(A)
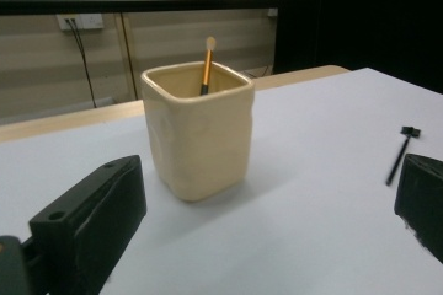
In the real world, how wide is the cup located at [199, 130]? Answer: 9.8cm
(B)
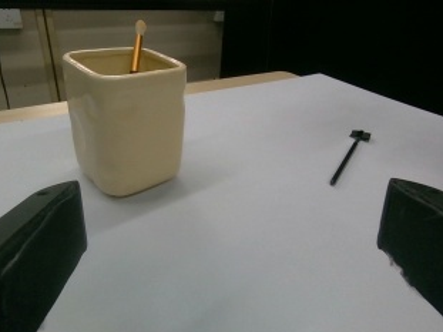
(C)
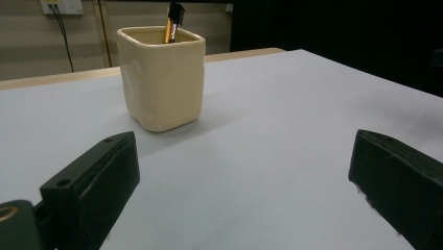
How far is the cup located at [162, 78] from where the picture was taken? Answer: 24.1cm
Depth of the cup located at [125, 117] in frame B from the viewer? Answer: 23.1cm
